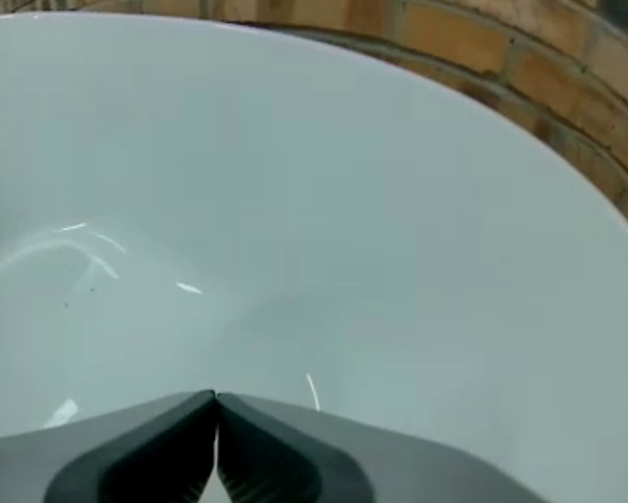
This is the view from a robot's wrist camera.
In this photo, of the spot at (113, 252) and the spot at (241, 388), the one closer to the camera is the spot at (241, 388).
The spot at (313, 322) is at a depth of 15.9 inches.
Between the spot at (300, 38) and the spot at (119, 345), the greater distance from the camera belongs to the spot at (119, 345).
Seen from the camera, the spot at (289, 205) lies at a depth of 13.8 inches.
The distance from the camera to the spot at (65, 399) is 10.8 inches.
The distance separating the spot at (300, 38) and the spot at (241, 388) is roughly 18.6 inches.
